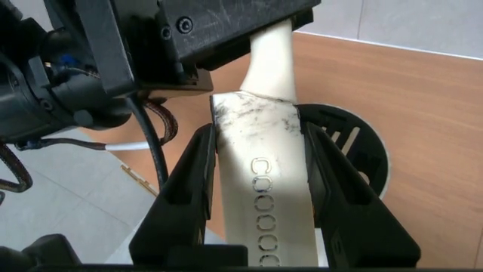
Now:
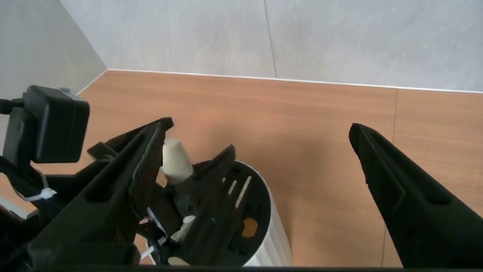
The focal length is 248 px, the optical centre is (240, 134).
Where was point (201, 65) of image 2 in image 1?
hidden
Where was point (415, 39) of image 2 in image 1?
out of view
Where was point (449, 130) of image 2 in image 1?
out of view
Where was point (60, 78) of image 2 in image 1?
hidden
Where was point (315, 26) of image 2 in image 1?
out of view
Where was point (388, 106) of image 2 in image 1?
out of view
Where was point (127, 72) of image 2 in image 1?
hidden
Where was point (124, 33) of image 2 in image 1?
out of view
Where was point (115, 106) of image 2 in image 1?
hidden
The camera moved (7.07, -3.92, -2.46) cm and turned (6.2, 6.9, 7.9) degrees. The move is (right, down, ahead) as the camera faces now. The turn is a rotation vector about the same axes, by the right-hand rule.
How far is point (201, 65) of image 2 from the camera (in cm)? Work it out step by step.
Match in image 1: hidden, so can't triangulate
Depth by eye ≈ 77.5 cm
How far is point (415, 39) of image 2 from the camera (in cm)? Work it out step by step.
Match in image 1: out of view, so can't triangulate
Depth by eye ≈ 47.6 cm
